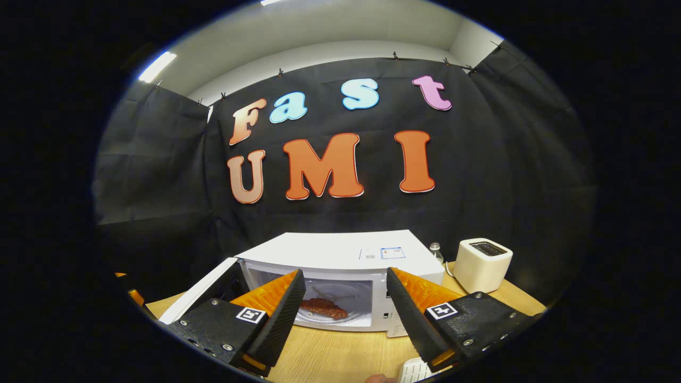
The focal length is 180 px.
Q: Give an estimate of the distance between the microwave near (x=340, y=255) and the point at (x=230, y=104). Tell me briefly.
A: A string stretched from the microwave near (x=340, y=255) to the point at (x=230, y=104) would measure 47.7 inches.
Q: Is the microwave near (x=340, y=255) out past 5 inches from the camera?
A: Yes
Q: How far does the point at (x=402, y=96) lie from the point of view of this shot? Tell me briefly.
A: In this image, the depth of the point at (x=402, y=96) is roughly 26.0 inches.
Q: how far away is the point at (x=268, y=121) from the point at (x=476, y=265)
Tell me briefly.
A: Measured point to point, the point at (x=476, y=265) and the point at (x=268, y=121) are 43.3 inches apart.
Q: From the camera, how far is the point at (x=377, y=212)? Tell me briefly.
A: The camera is separated from the point at (x=377, y=212) by 26.4 inches.
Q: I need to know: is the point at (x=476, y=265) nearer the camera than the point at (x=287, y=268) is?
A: No
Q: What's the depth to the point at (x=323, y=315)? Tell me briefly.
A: In this image, the depth of the point at (x=323, y=315) is roughly 12.5 inches.
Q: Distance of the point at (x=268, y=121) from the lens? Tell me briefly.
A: The distance from the camera to the point at (x=268, y=121) is 30.0 inches.
